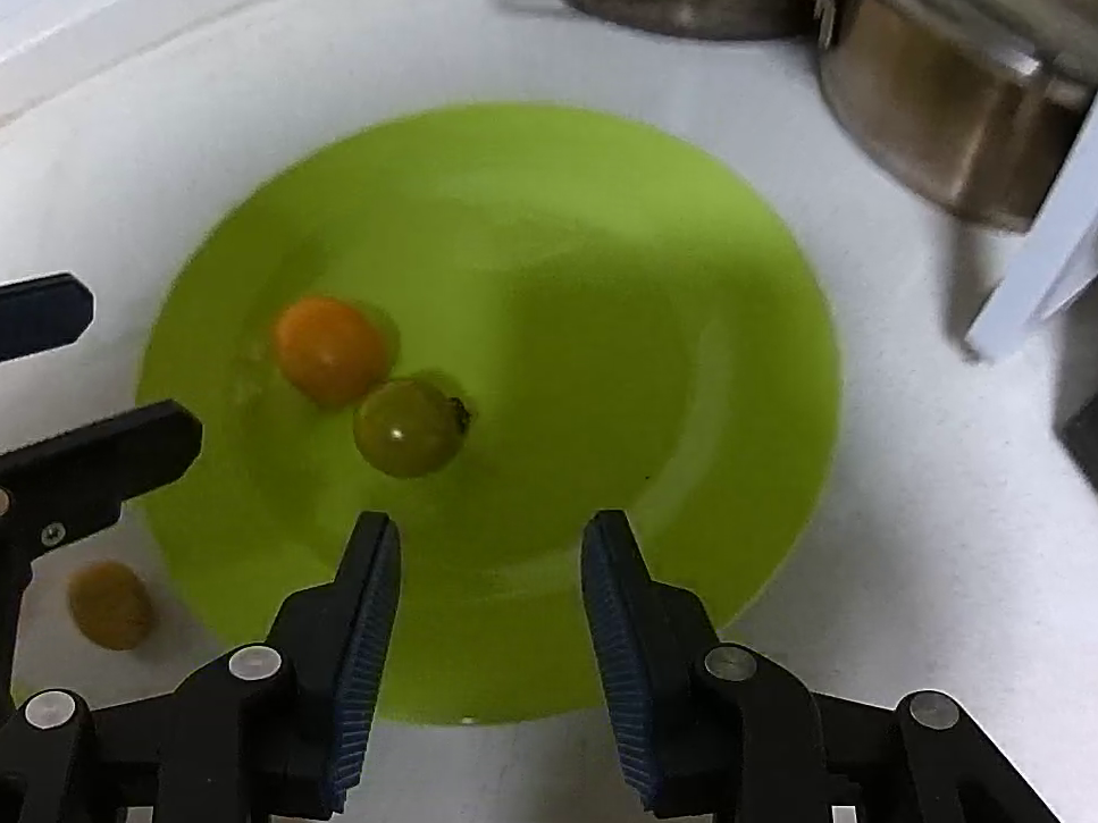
Hey, how would you shift the small orange at x=325, y=347 so it ends up where the small dark green tomato at x=408, y=425 is? Use the camera's left/right, up/down and forward/back. Answer in mm.
Answer:
Right 26 mm, down 21 mm, back 15 mm.
Would the small dark green tomato at x=408, y=425 be too wide to fit between fingers spread 60 mm apart?
Answer:
No.
